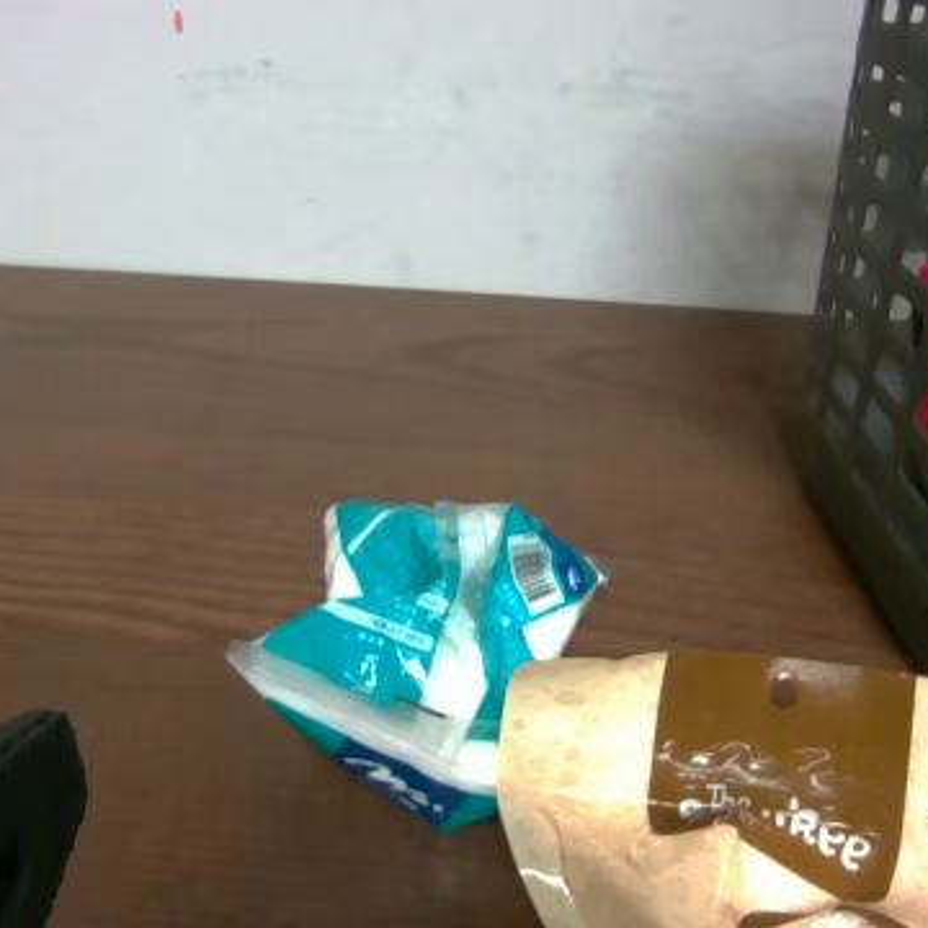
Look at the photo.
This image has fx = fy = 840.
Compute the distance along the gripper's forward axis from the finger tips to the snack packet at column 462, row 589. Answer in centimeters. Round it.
15 cm.
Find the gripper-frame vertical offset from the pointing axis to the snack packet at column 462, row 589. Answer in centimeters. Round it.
8 cm down.
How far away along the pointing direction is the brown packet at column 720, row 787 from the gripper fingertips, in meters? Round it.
0.10 m.
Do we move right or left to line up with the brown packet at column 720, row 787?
Right.
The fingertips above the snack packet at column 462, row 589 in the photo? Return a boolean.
False.
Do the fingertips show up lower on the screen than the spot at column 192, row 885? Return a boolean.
False.
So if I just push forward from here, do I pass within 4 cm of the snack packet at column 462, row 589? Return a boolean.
False
